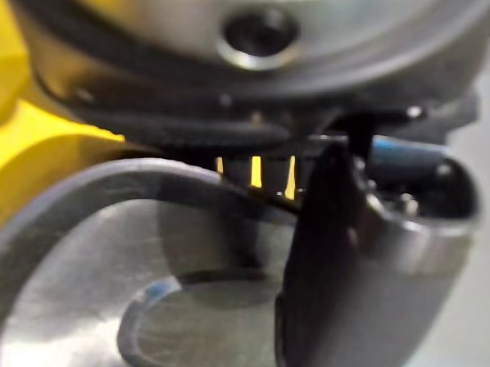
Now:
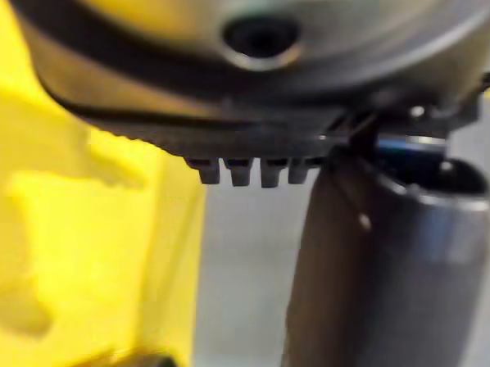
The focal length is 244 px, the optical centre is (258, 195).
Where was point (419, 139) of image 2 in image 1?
moved
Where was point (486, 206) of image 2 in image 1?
on the gripper
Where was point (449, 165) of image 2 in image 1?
on the gripper
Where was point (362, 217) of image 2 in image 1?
on the gripper
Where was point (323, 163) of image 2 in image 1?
on the gripper
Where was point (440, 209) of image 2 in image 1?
moved
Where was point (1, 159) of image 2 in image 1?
out of view
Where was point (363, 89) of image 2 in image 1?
on the gripper
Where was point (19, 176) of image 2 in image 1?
out of view
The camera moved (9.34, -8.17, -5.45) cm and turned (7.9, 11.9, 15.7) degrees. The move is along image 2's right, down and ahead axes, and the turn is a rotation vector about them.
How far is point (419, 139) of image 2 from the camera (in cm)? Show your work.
Match in image 1: it moved, so can't triangulate
Depth by eye ≈ 5.0 cm
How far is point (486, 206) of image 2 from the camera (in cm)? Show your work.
Match in image 1: it moves with the camera, so can't triangulate
Depth by eye ≈ 4.0 cm
